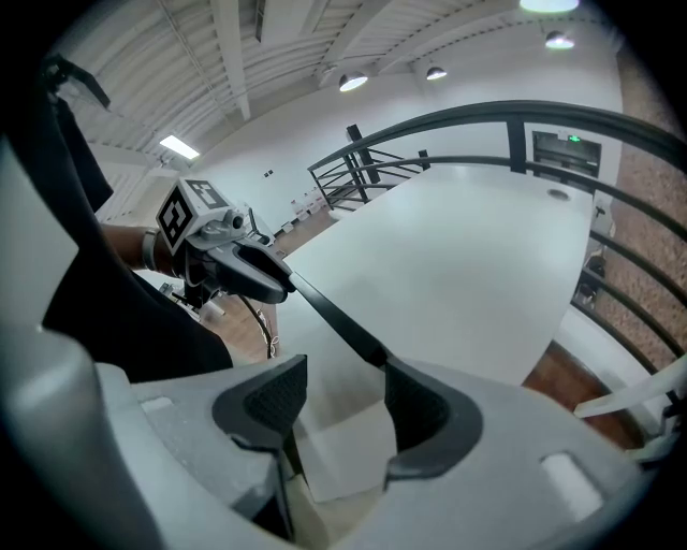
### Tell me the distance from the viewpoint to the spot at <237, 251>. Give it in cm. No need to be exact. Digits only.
20

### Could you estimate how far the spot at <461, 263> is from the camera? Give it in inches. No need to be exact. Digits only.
9

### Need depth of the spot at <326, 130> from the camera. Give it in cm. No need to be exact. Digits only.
278

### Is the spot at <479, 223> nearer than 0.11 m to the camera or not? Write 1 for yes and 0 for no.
0

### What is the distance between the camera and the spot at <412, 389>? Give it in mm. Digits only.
69

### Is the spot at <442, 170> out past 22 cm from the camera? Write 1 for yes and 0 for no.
1

